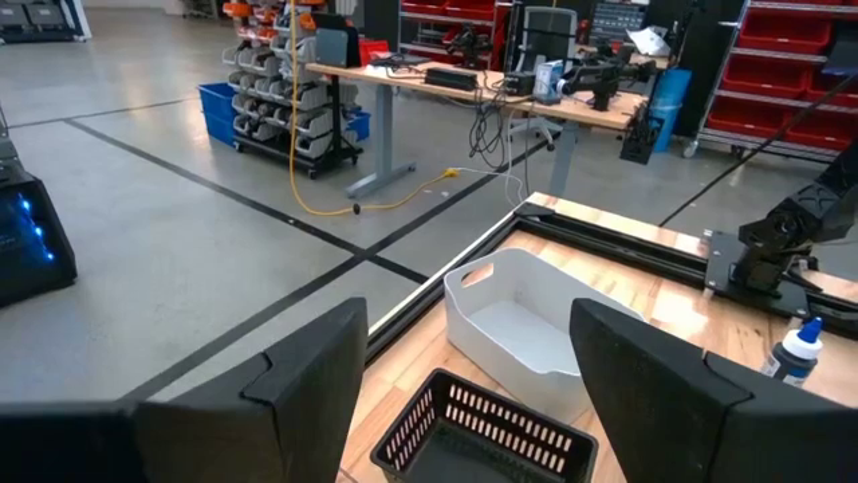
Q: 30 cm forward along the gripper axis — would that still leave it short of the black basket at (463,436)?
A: No.
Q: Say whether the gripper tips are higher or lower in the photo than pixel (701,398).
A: Higher.
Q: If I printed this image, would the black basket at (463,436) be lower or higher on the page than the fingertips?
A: Lower.
